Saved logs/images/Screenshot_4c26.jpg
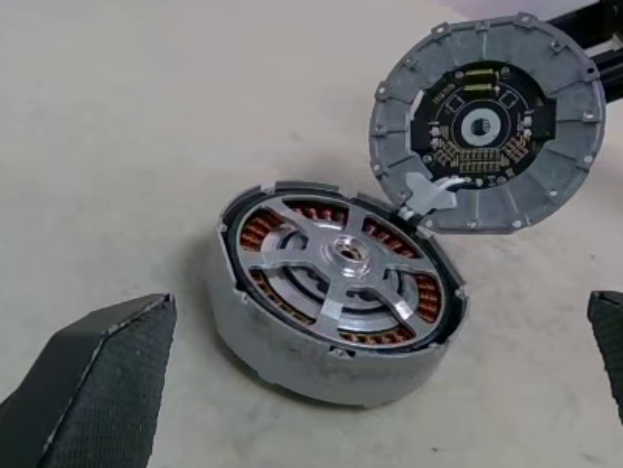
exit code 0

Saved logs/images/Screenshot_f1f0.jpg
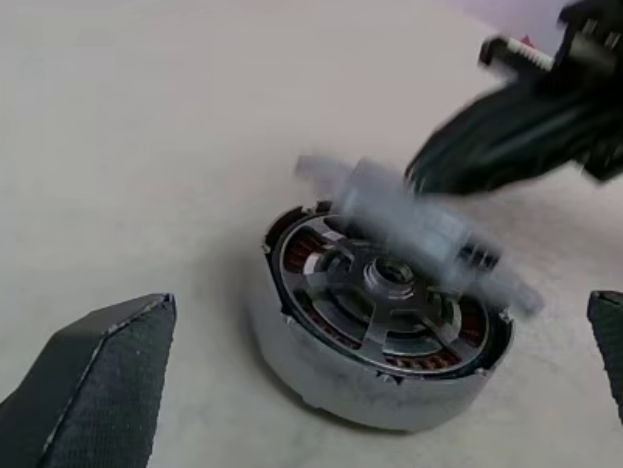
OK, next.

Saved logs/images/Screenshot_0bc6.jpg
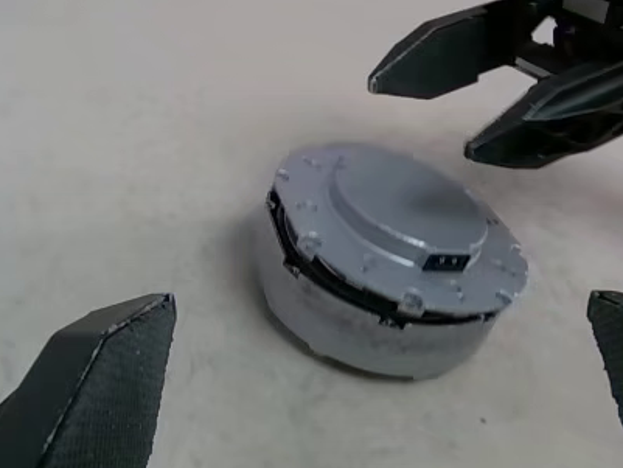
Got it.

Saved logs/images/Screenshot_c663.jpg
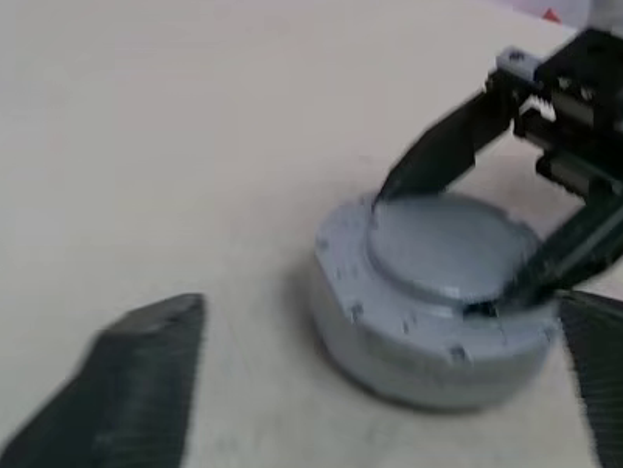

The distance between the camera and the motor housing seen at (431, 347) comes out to 18 cm.
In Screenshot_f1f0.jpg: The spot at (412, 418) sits 20 cm from the camera.
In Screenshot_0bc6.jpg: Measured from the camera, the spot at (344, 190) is 20 cm away.
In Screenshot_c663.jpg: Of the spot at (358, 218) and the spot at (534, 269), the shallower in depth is the spot at (534, 269).
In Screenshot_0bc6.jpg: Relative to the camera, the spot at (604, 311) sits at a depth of 10 cm.
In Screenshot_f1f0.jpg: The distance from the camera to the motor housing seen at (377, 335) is 20 cm.
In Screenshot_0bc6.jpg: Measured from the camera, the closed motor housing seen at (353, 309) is 18 cm away.
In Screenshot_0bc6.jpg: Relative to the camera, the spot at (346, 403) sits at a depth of 19 cm.
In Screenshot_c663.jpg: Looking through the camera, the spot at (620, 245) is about 20 cm away.
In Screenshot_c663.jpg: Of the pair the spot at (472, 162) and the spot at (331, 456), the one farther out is the spot at (472, 162).
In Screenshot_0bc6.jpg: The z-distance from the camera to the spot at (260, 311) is 22 cm.
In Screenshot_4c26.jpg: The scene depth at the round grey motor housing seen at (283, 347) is 19 cm.
